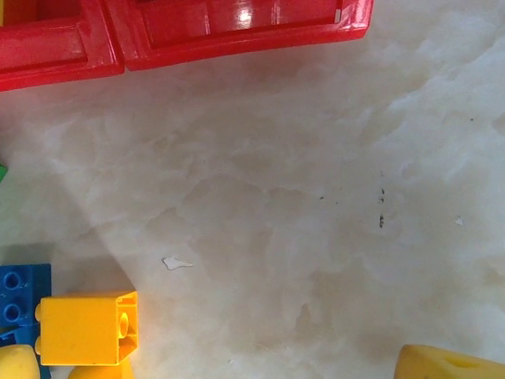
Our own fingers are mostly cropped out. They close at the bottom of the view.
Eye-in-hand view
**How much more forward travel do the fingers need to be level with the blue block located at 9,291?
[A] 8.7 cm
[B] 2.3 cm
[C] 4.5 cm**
A

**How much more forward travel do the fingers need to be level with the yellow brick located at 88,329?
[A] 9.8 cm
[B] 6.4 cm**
B

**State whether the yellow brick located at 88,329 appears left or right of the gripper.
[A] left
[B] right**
A

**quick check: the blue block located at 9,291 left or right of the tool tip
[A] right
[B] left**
B

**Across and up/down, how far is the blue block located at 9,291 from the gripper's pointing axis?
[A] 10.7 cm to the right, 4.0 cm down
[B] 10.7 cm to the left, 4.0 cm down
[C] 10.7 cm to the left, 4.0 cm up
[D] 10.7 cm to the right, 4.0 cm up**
B

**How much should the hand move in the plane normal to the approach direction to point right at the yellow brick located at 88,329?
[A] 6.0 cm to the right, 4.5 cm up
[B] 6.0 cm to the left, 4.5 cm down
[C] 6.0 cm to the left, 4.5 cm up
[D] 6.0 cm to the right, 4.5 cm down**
B

